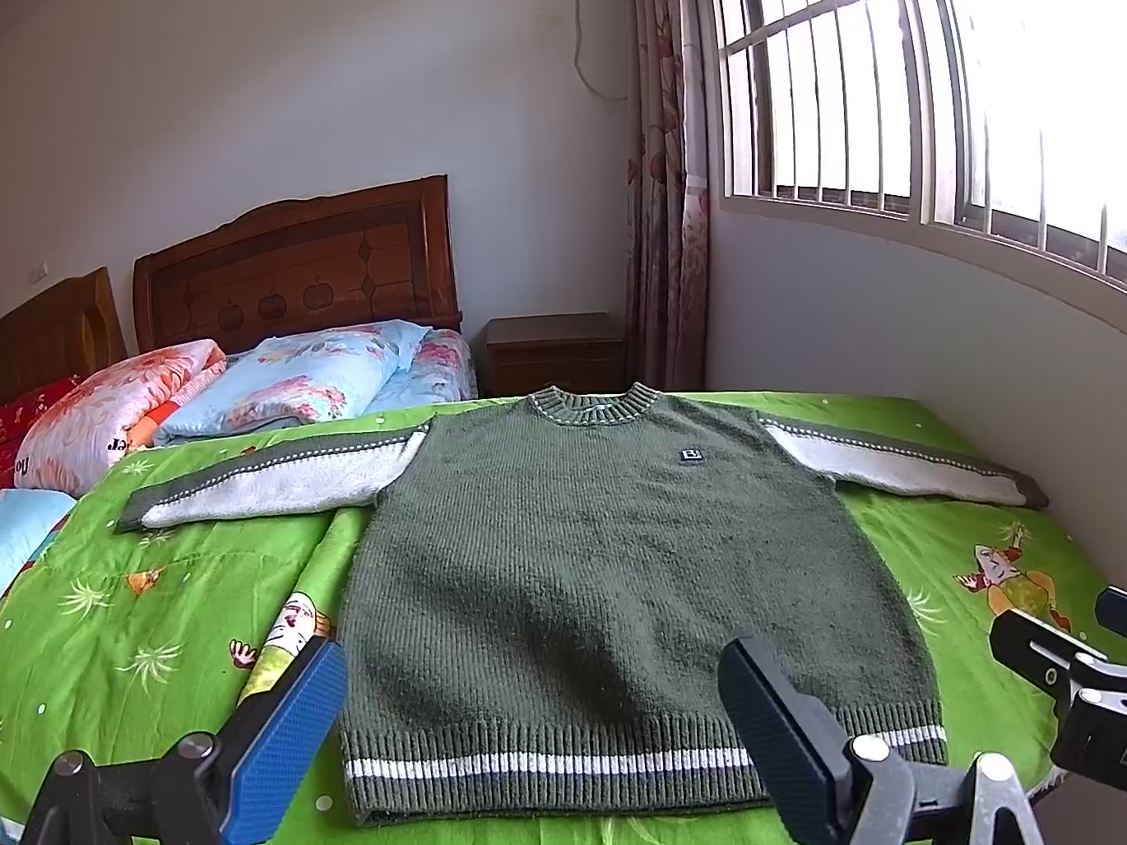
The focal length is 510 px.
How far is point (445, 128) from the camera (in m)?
1.54
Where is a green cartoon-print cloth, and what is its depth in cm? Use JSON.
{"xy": [123, 644], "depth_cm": 31.6}
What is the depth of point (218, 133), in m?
1.42
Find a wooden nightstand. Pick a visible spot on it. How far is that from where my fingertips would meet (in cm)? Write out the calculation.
Where the fingertips would meet: pixel (530, 630), depth ≈ 13.1 cm
Wooden nightstand: pixel (576, 351), depth ≈ 169.7 cm
Ahead = object depth - fingertip depth = 169.7 - 13.1 = 156.6 cm
Right of the fingertips ≈ 15.6 cm
Down from the fingertips ≈ -54.1 cm
Distance = √(ahead² + right² + down²) = √(156.6² + 15.6² + (-54.1)²) = 166.4 cm
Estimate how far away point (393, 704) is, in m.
0.28
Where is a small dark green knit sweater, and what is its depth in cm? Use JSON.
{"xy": [563, 559], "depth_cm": 37.4}
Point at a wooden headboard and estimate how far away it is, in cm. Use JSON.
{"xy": [366, 254], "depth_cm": 169.7}
